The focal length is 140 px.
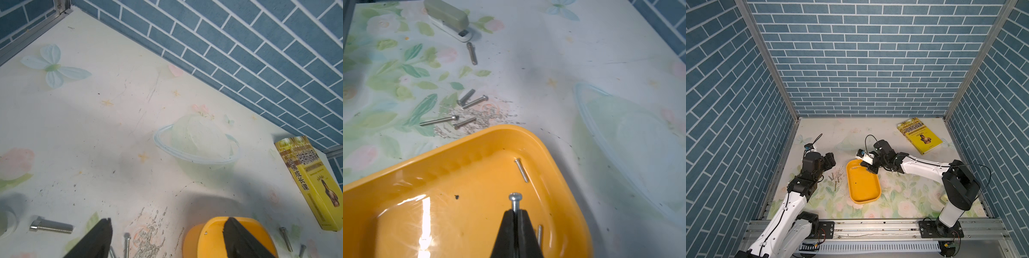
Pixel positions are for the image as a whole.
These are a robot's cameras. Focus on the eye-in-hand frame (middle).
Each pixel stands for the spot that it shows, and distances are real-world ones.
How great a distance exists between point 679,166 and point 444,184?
36.9 cm

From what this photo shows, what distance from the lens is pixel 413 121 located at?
23.1 centimetres

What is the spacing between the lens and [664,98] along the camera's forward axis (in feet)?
0.981

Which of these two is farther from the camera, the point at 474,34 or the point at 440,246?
the point at 474,34

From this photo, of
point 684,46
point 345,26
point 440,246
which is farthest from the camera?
point 684,46

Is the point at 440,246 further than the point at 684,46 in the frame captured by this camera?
No

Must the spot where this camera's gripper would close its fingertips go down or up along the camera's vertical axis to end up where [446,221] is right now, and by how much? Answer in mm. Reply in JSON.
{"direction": "down", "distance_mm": 54}

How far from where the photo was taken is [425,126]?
0.751ft

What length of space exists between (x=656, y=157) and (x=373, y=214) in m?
0.418

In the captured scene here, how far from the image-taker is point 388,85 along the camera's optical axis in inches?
10.00

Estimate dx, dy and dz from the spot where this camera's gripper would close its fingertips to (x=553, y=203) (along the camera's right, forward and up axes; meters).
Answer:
(0.051, 0.091, -0.036)

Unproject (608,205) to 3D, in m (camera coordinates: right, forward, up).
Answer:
(0.134, 0.204, -0.101)

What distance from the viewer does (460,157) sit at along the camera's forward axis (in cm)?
18.2

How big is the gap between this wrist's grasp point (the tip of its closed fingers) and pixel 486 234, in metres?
0.111

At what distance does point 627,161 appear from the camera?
0.235m

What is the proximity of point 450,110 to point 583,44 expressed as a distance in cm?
32.8

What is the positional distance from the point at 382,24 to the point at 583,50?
0.445m

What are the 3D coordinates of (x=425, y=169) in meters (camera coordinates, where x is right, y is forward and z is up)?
(-0.104, 0.165, -0.044)

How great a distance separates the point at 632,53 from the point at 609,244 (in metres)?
0.381

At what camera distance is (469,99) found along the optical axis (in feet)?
0.842

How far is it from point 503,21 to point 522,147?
30.7 cm

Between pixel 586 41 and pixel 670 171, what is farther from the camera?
pixel 586 41

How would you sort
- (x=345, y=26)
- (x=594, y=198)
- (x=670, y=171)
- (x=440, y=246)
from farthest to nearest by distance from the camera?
(x=345, y=26) > (x=670, y=171) > (x=594, y=198) > (x=440, y=246)

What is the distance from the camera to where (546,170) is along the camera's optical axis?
178 millimetres

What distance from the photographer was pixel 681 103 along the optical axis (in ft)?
0.977

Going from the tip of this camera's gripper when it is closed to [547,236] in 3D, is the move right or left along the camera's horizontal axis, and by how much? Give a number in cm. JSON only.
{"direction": "right", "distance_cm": 4.2}

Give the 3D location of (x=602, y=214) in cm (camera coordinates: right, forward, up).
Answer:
(12.2, 19.9, -11.0)
